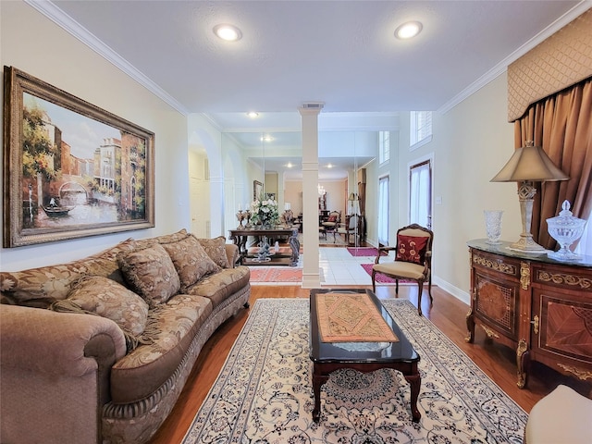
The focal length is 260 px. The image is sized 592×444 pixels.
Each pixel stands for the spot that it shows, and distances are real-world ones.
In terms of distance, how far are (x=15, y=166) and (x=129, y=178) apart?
1.08 meters

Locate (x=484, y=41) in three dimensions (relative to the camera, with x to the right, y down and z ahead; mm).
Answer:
(1645, -1581, 2254)

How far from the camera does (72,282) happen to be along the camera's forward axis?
164 cm

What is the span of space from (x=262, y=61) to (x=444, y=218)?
10.9ft

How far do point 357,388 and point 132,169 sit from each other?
2.90 metres

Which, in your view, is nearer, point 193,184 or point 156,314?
point 156,314

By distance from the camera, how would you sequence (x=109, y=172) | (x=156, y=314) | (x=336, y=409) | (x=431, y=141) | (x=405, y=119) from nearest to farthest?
(x=336, y=409) → (x=156, y=314) → (x=109, y=172) → (x=431, y=141) → (x=405, y=119)

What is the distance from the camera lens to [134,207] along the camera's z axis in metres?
2.76

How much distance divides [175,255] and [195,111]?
2.52m

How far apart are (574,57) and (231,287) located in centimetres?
347

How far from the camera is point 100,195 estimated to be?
229cm

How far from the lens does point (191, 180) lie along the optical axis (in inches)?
275

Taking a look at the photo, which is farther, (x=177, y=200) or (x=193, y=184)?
(x=193, y=184)

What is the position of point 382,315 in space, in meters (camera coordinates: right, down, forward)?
(0.67, 0.73, 2.00)

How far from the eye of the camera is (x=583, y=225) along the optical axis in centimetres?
177

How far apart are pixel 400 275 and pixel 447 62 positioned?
7.73 feet

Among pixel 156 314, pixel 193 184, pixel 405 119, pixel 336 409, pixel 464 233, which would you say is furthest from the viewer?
pixel 193 184

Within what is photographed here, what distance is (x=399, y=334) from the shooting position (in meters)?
1.73

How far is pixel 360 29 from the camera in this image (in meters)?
2.08

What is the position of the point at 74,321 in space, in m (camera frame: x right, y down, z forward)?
(-1.03, 0.46, 1.20)

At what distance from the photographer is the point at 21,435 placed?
1227 millimetres

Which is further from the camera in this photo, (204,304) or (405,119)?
(405,119)

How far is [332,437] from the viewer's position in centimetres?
144
